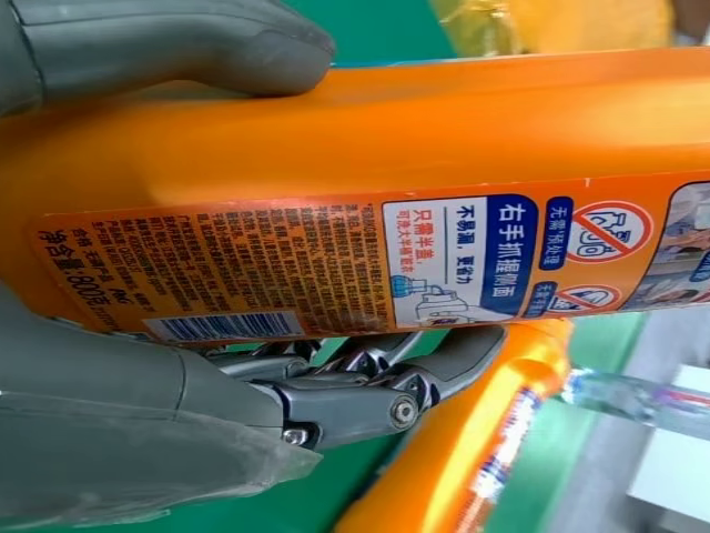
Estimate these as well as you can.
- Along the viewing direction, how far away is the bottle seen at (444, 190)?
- Around 9.9 centimeters.
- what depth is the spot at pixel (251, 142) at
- Around 9.8 centimeters.
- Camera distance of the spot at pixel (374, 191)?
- Around 9.9 centimeters.
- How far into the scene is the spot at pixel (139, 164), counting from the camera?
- Around 9.8 centimeters.
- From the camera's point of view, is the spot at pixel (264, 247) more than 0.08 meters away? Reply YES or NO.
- YES.
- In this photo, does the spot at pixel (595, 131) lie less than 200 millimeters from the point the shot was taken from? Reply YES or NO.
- YES.
